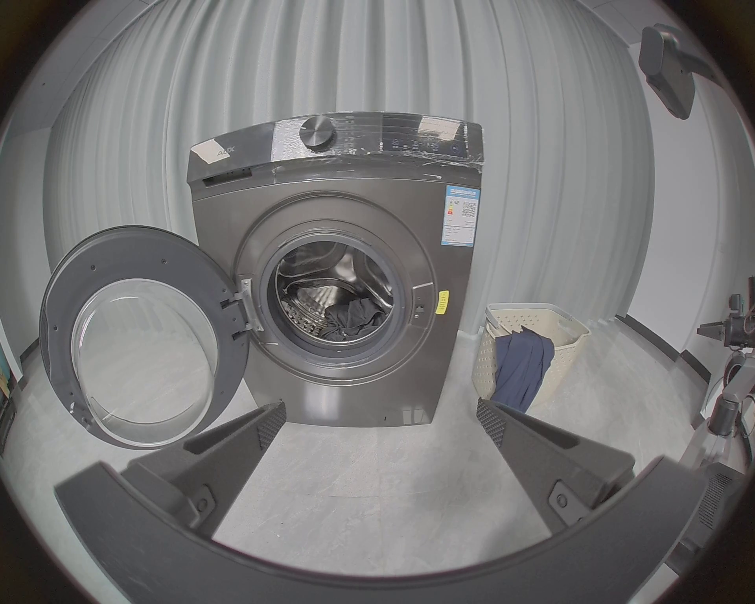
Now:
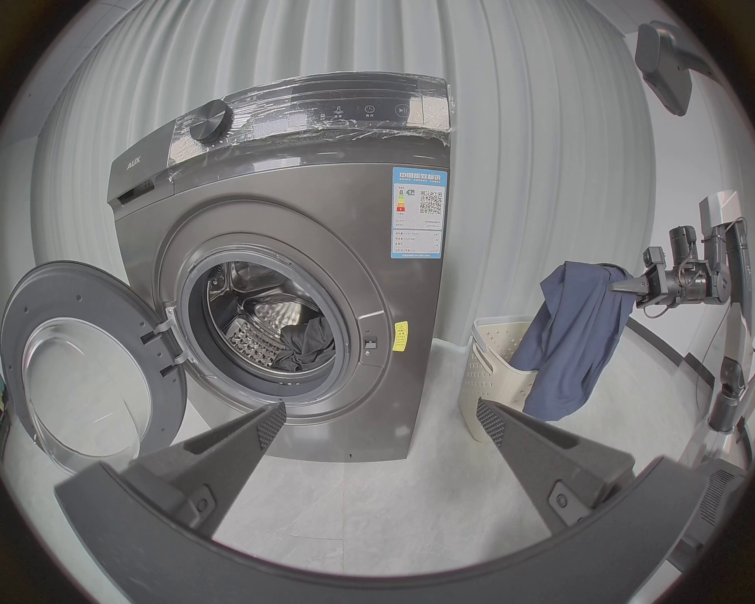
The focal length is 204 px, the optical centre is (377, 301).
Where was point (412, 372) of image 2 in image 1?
[448, 336]
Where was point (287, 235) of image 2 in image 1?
[369, 225]
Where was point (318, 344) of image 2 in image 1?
[360, 320]
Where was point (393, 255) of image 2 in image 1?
[442, 242]
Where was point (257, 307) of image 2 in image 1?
[300, 290]
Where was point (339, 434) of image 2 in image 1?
[381, 394]
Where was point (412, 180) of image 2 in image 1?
[458, 194]
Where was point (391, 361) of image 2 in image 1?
[432, 324]
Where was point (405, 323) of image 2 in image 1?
[447, 292]
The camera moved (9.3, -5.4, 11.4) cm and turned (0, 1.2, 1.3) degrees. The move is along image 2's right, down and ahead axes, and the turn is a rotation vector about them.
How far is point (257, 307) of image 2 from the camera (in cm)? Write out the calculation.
Match in image 1: (300, 290)
Lens distortion: too large to triangulate
Estimated depth ~ 62.0 cm
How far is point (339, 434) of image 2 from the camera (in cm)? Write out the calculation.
Match in image 1: (381, 394)
Lens distortion: too large to triangulate
Estimated depth ~ 42.3 cm
